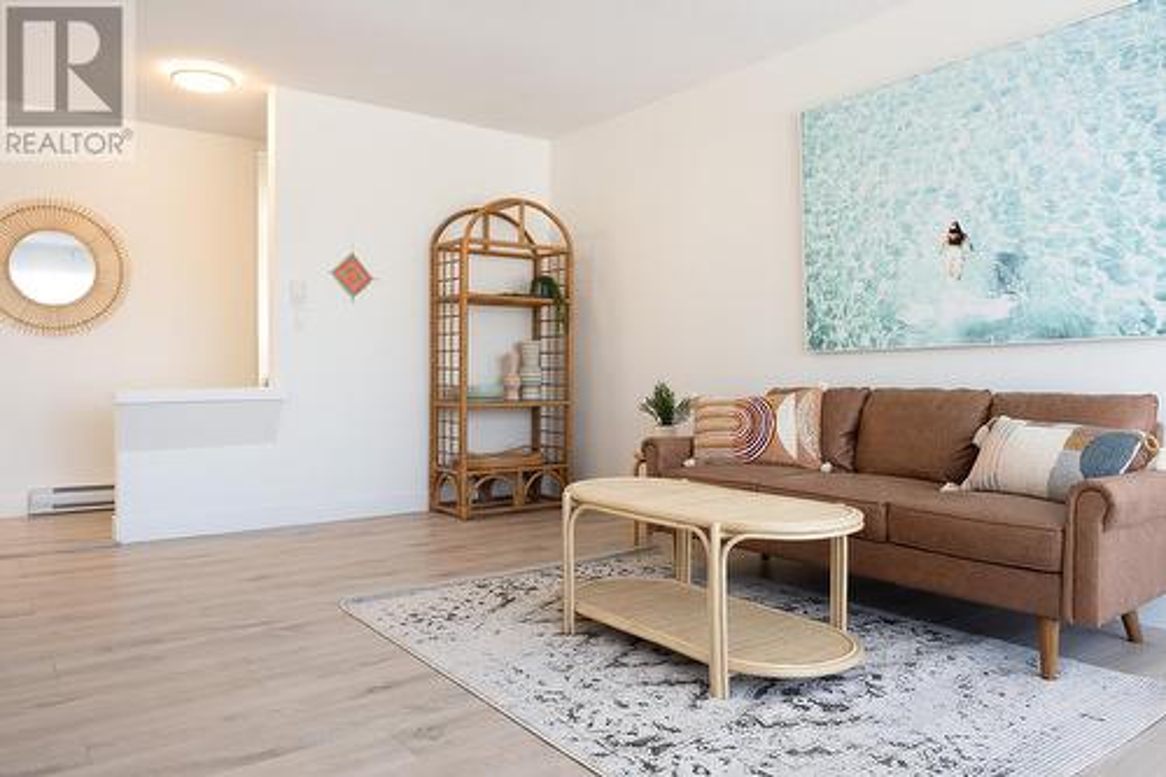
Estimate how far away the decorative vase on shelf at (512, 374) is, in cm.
541.8
